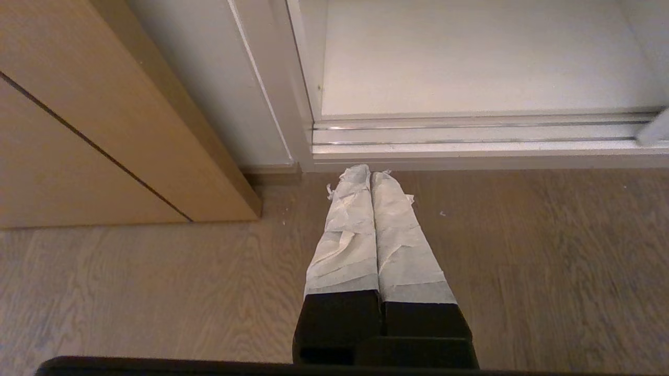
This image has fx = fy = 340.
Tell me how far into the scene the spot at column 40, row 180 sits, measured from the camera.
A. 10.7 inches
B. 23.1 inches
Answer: B
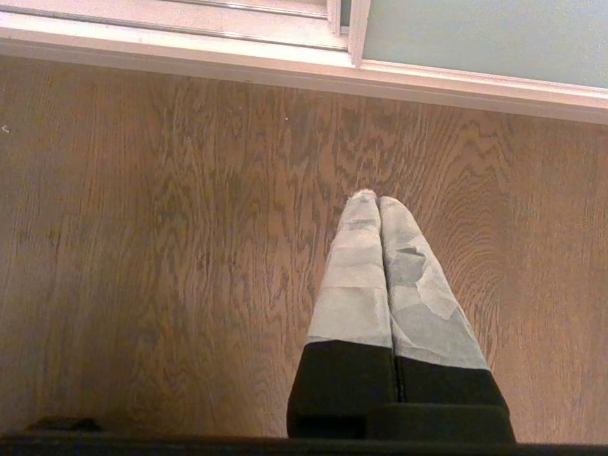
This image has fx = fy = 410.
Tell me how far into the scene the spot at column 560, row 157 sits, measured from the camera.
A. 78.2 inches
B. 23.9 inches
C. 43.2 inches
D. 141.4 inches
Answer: B
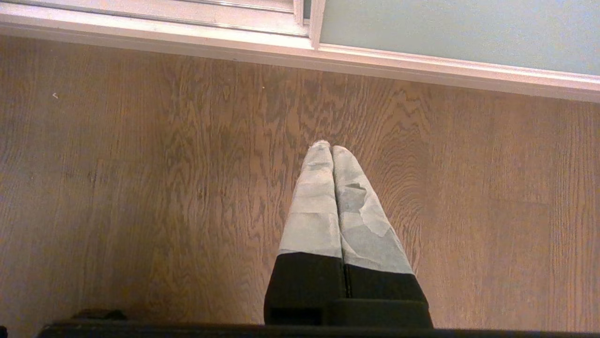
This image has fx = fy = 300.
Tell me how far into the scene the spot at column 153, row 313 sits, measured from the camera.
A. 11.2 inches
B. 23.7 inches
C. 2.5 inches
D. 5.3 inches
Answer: B
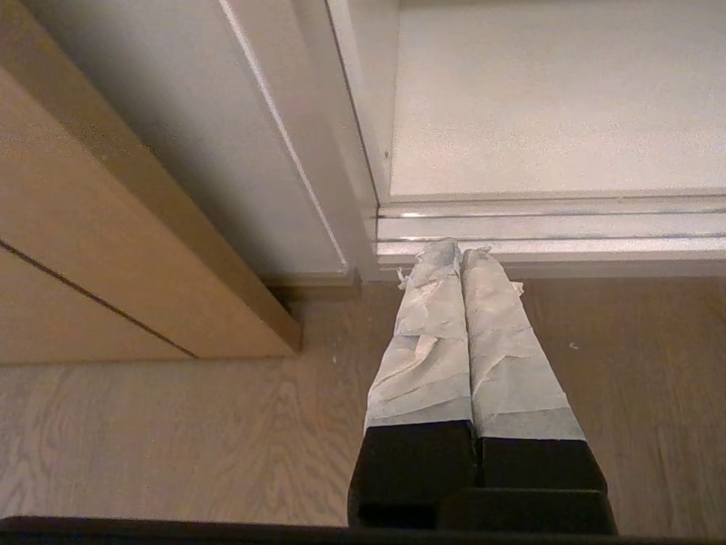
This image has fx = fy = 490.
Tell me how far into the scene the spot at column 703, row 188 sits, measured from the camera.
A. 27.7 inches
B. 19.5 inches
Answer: A
